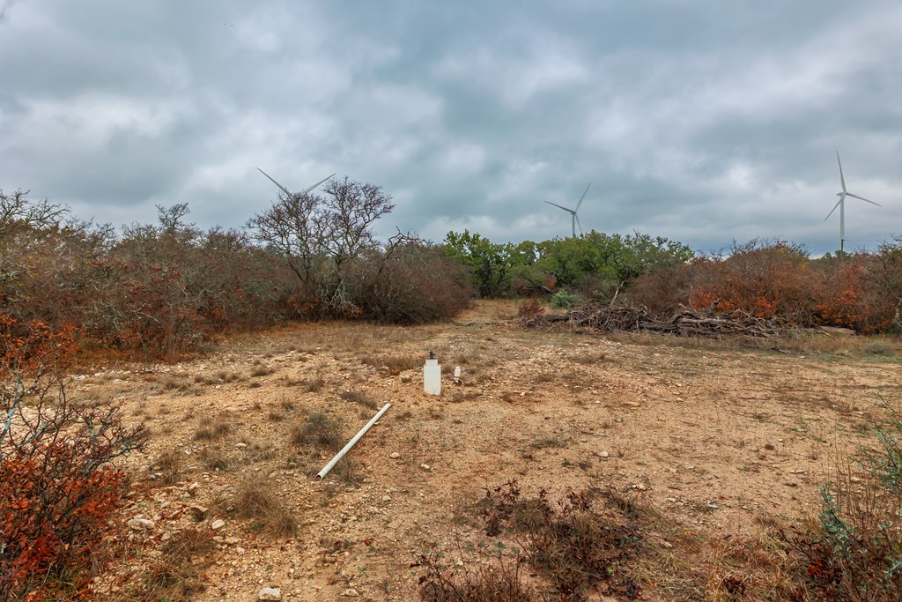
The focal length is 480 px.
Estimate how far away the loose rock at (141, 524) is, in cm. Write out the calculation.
Endpoints: (127, 523), (155, 524)
Real span ≈ 16.5 cm
Apparent span = √((155 − 127)² + (524 − 523)²) = 28 px
Distance = focal length × real span ÷ apparent span = 480 × 16.5 ÷ 28 = 282.9 cm
